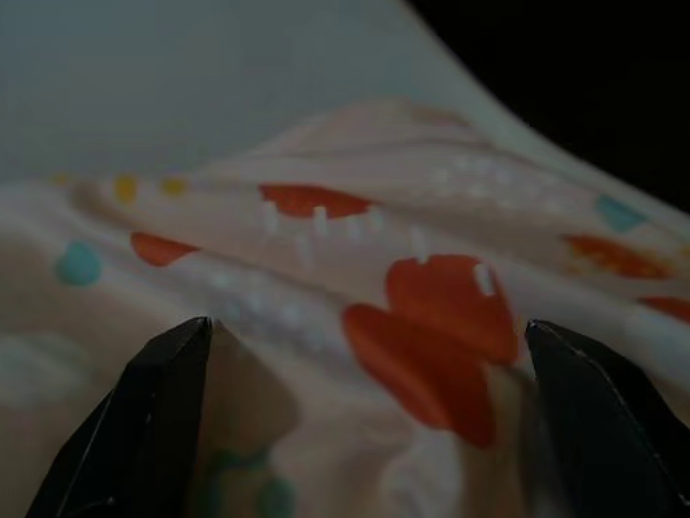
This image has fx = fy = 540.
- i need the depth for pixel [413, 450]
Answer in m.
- about 0.094 m
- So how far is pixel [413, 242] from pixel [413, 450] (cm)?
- about 5.1 cm
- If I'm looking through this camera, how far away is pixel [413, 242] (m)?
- about 0.129 m
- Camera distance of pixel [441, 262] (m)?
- about 0.124 m
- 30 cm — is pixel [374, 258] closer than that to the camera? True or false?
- true
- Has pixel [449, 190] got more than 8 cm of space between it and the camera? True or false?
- true
